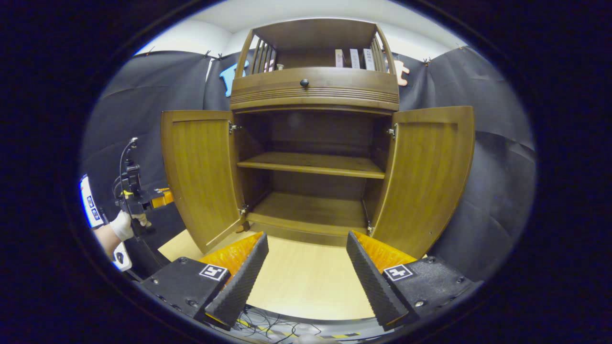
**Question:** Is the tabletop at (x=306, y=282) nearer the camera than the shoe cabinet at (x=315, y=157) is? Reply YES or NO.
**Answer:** YES

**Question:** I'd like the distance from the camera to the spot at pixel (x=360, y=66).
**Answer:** 55.8 centimetres

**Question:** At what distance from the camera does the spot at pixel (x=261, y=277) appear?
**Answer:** 41.4 centimetres

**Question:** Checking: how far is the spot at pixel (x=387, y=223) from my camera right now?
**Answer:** 42.1 centimetres

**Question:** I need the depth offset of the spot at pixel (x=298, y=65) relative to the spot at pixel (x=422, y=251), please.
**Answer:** 50.0 centimetres

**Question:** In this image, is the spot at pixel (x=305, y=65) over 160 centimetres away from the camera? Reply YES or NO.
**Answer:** NO

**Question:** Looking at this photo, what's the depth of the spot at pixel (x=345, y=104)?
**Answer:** 40.1 centimetres

